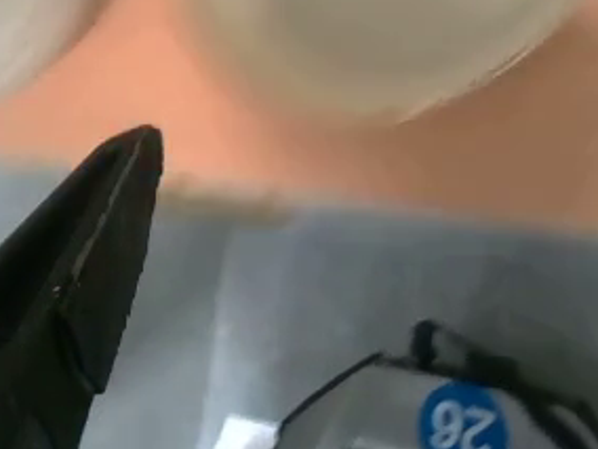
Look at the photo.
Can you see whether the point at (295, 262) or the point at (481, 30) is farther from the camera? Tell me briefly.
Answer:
The point at (295, 262), by depth.
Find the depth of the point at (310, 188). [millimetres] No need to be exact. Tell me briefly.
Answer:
Around 236 mm.
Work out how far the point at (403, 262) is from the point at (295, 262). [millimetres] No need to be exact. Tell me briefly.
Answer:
Just about 177 mm.
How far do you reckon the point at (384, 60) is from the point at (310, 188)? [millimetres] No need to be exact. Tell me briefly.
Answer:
Around 50 mm.
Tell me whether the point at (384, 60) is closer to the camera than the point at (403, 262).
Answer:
Yes.
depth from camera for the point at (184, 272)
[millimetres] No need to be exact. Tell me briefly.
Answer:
It's roughly 1054 mm from the lens.
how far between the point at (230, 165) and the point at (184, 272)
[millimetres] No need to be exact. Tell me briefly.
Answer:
That's roughly 820 mm.
